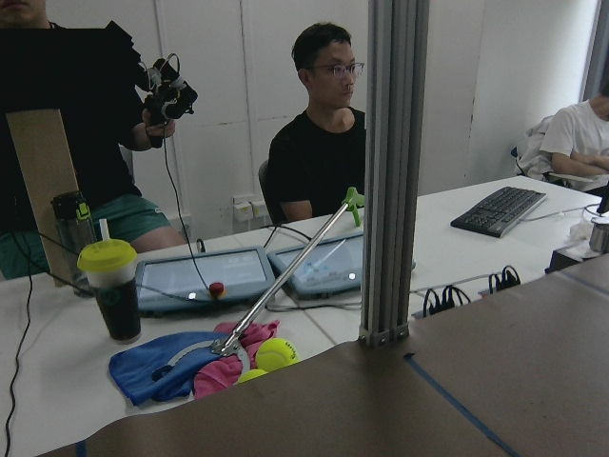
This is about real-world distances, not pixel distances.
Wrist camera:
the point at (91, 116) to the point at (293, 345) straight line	81.4 centimeters
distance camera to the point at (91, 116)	114.6 centimeters
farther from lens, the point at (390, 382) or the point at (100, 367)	the point at (100, 367)
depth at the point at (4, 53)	101.5 centimeters
